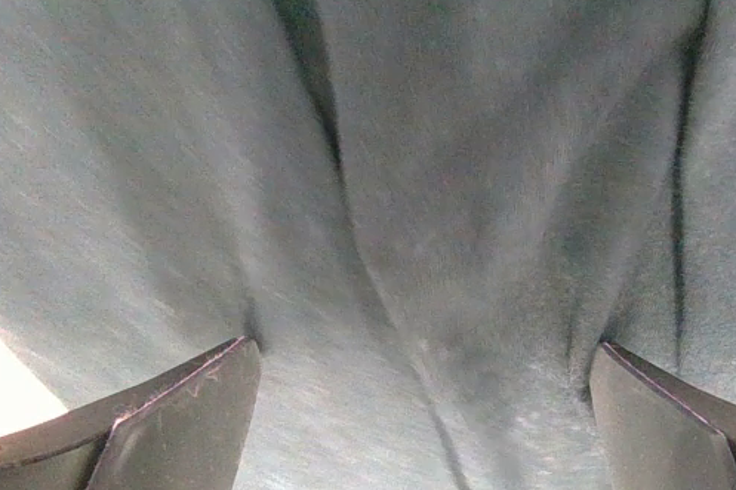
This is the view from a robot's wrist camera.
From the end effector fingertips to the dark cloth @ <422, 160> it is 5.5 cm.
